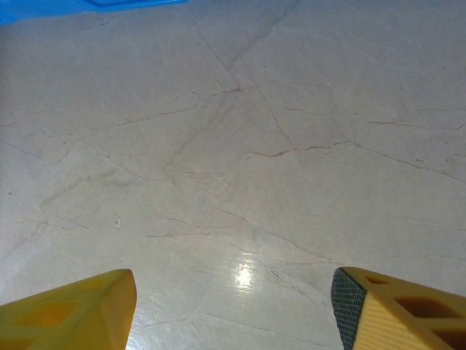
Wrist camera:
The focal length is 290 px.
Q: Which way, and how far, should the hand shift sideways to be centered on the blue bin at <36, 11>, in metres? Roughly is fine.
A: That's 0.14 metres to the left.
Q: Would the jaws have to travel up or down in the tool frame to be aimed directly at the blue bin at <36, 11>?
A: Move up.
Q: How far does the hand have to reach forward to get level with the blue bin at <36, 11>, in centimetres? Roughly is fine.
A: Estimated 16 centimetres.
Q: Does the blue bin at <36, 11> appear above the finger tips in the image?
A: Yes.
